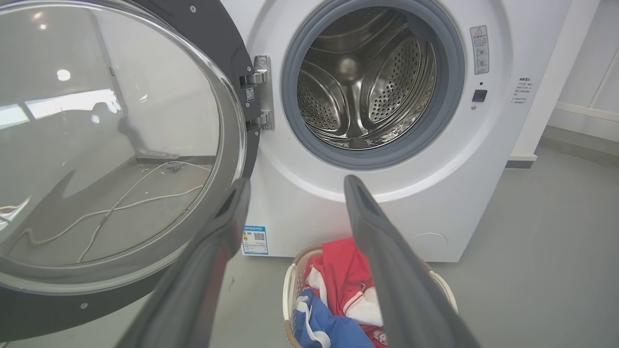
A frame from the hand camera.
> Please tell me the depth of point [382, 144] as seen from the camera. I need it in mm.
536
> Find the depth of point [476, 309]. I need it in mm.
567
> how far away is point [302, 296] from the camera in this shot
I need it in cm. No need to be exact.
50
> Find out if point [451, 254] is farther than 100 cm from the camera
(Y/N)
N
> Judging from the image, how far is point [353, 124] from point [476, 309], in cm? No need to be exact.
65
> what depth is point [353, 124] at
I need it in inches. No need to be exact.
35
